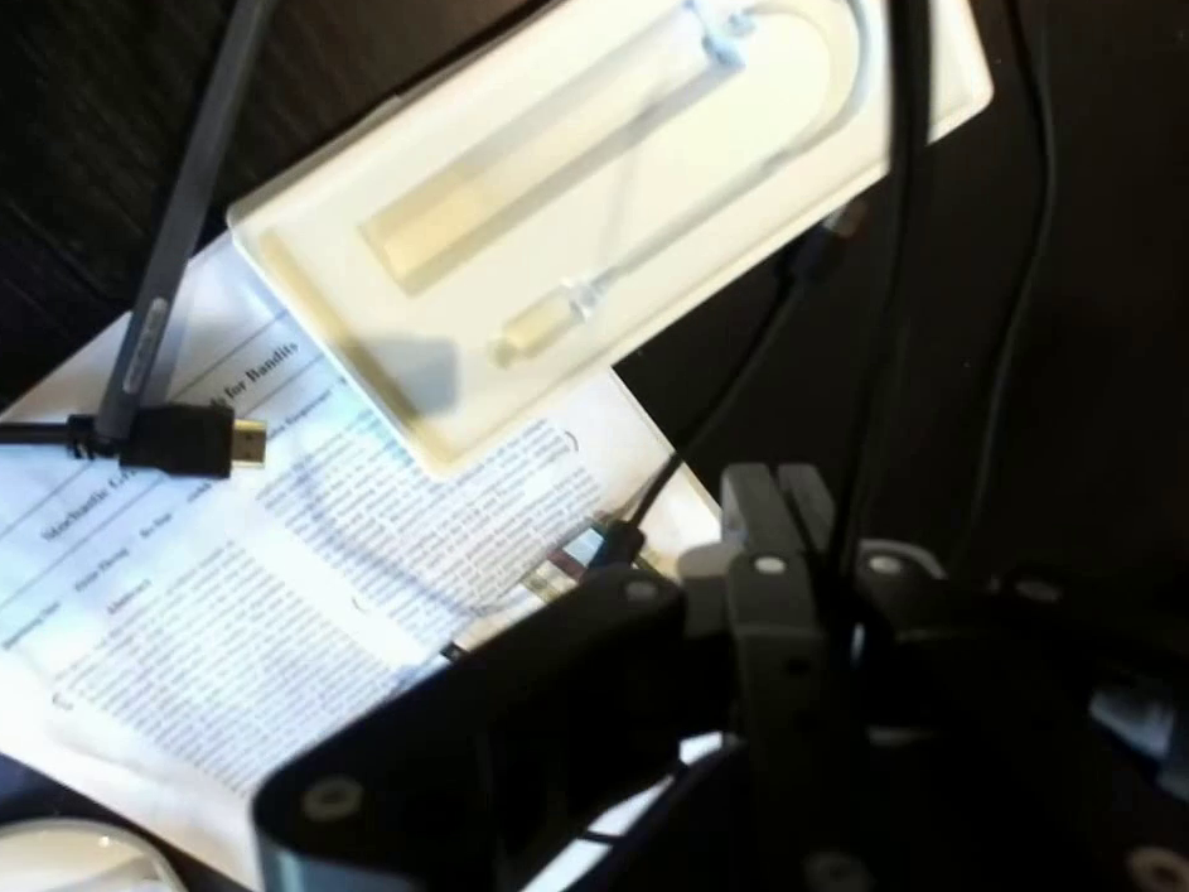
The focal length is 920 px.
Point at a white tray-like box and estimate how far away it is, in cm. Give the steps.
Position in the image: (433, 401)
Edges: (505, 34), (690, 308)
Apparent size = sqrt((690 - 505)**2 + (308 - 34)**2) = 331 px
Actual size ~ 9.1 cm
Depth = focal length * actual size / apparent size = 920 * 9.1 / 331 = 25.3 cm
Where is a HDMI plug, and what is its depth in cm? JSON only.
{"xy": [180, 442], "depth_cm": 25.4}
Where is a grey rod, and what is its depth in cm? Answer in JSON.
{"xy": [185, 210], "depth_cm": 23.3}
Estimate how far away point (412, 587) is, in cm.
30.8
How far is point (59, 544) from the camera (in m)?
0.27
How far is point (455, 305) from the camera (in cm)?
26.3
